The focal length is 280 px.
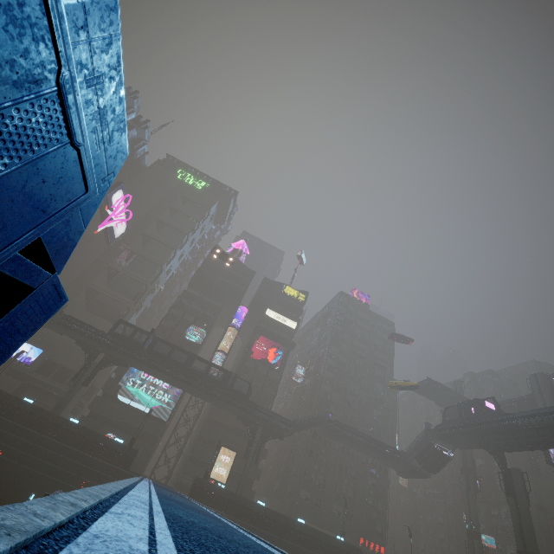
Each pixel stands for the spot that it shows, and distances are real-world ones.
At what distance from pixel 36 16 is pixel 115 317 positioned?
207 ft

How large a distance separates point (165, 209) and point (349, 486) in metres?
74.2

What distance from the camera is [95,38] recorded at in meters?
1.37

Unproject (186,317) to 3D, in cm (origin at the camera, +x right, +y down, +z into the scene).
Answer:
(-1846, 821, 5653)

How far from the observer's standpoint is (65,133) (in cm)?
145

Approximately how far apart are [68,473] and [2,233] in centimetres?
4122

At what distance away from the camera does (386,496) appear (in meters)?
50.6

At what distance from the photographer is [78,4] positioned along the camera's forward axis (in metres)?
1.22

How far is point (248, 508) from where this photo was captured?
34.0m

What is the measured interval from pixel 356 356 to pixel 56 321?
5579 centimetres

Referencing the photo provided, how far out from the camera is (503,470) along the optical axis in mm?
35219

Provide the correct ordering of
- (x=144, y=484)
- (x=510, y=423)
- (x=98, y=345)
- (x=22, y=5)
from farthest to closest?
1. (x=98, y=345)
2. (x=510, y=423)
3. (x=144, y=484)
4. (x=22, y=5)

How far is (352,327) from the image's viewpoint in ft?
227

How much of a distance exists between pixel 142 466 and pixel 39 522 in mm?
50409

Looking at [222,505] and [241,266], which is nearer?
[222,505]

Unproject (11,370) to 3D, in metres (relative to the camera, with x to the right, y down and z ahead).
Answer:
(-42.77, 15.00, 44.66)

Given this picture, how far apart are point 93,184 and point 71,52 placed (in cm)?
75

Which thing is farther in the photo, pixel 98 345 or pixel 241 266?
pixel 241 266

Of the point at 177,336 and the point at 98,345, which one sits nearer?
the point at 98,345

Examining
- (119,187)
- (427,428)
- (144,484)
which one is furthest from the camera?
(119,187)

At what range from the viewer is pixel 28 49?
1112mm

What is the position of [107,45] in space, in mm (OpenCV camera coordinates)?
(-885, -1211, 1448)

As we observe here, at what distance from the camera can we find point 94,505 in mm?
2779
